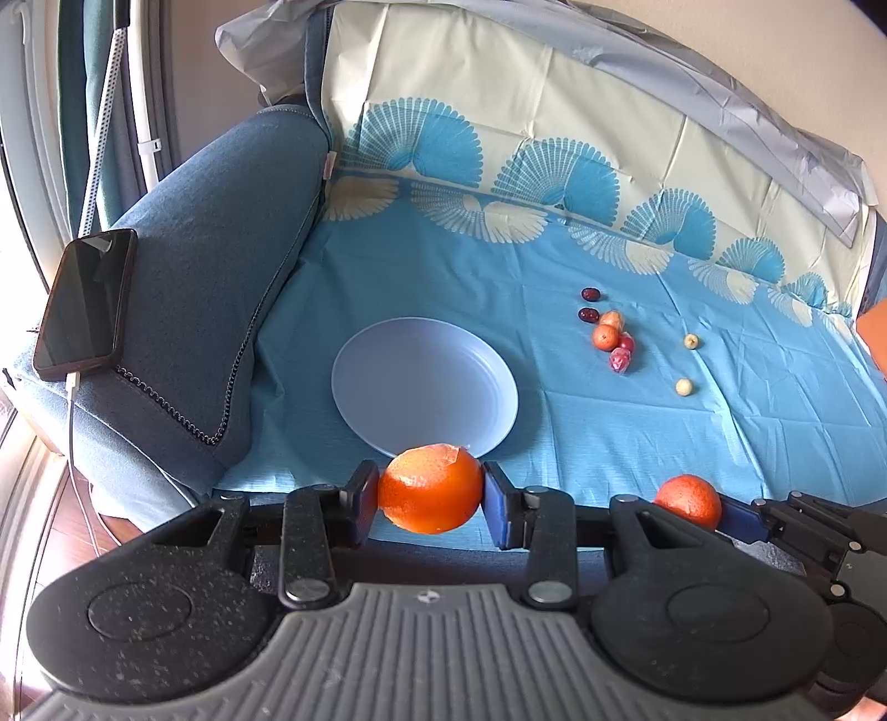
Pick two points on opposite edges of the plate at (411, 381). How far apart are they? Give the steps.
True span ≈ 19.5 cm
Edges: (332, 386), (515, 387)
Span in the image = √((515 - 332)² + (387 - 386)²) = 183 px
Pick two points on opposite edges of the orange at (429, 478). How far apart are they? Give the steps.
True span ≈ 2.9 cm
Edges: (429, 445), (429, 533)
Span in the image = 533 - 445 = 88 px
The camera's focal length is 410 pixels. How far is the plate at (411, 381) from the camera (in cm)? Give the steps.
Distance = focal length · true span / span in the image = 410 · 19.5 / 183 = 43.7 cm
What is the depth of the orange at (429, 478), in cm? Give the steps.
Distance = focal length · true span / span in the image = 410 · 2.9 / 88 = 13.5 cm
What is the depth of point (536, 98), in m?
0.622
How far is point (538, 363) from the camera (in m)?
0.512
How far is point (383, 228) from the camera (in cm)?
66.6
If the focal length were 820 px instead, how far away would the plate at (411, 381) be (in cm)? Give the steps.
Distance = focal length · true span / span in the image = 820 · 19.5 / 183 = 87.4 cm
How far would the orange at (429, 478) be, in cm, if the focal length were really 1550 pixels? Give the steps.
Distance = focal length · true span / span in the image = 1550 · 2.9 / 88 = 51.1 cm
